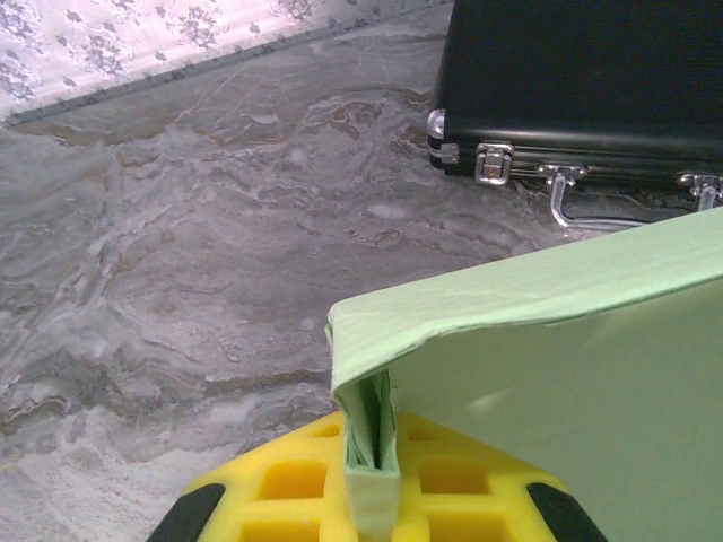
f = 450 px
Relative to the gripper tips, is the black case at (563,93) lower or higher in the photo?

higher

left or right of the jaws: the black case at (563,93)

right

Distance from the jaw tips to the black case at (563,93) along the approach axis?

27.3 centimetres

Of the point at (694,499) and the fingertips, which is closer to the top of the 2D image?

the fingertips

